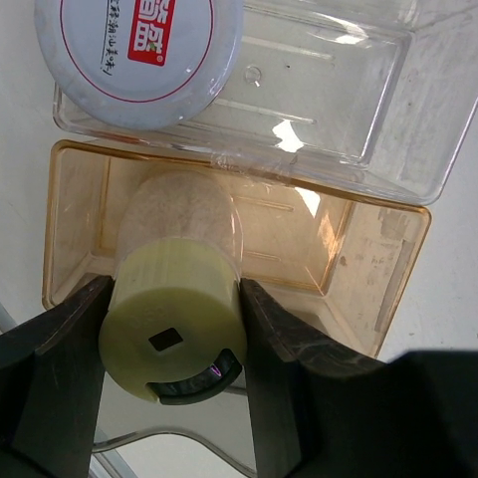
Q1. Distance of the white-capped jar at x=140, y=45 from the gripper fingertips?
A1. 8.3 centimeters.

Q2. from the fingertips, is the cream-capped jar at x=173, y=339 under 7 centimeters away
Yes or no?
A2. Yes.

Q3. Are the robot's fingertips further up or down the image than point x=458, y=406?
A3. Up.

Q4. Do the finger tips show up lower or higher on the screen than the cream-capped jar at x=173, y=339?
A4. Higher.

